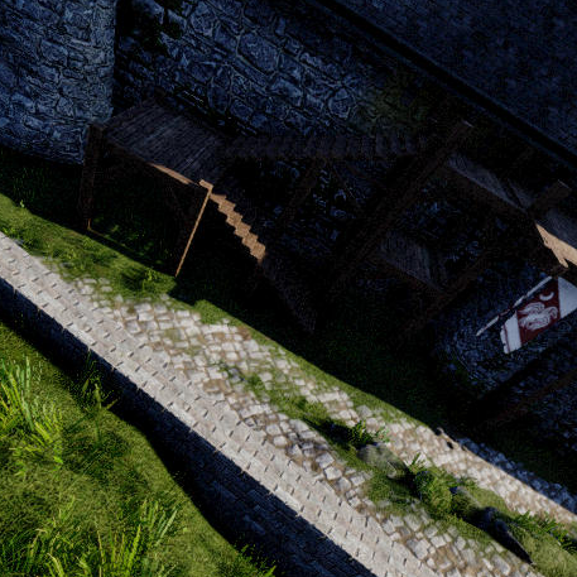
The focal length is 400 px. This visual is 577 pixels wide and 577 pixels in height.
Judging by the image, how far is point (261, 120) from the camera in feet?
48.3

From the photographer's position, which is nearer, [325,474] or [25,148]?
[325,474]

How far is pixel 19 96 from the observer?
487 inches

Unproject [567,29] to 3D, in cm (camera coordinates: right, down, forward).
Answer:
(713, -657, 1190)

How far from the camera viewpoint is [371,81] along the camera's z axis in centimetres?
1360

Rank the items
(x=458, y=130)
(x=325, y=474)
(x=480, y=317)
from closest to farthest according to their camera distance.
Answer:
1. (x=325, y=474)
2. (x=458, y=130)
3. (x=480, y=317)

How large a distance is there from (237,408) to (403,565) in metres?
6.05

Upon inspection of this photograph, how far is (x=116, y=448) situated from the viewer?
4034 millimetres

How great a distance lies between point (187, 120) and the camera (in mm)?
13268

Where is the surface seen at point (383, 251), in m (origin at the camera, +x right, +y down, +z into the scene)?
(2.98, -1.08, 13.51)

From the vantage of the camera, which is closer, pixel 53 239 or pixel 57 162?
pixel 53 239

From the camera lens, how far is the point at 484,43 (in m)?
12.3

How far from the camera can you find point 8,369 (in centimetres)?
370

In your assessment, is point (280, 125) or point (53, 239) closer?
point (53, 239)

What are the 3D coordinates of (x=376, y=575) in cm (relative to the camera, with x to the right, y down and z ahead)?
(94, 309, 414)

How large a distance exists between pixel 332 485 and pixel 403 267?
7.18m

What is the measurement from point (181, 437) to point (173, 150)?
30.0ft

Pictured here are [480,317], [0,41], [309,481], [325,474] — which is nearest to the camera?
[309,481]

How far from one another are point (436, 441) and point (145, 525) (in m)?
11.1

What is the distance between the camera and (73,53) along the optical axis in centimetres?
1189

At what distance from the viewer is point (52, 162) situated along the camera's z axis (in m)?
13.3

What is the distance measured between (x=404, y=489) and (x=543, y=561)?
321cm

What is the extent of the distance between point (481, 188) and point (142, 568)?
1141 cm
